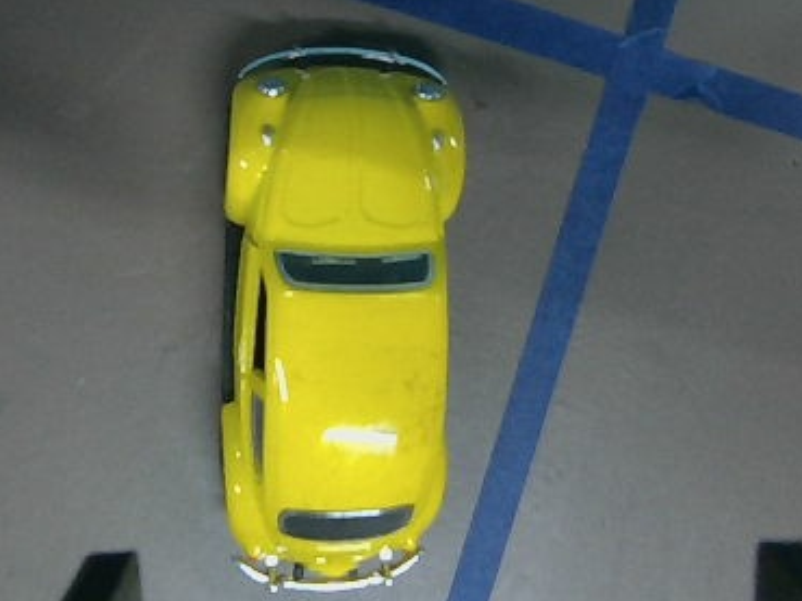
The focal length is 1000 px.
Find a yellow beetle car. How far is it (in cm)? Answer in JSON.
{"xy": [345, 139], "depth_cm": 19.2}
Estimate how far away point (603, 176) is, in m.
0.229
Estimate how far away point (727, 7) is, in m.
0.229
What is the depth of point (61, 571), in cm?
21.8
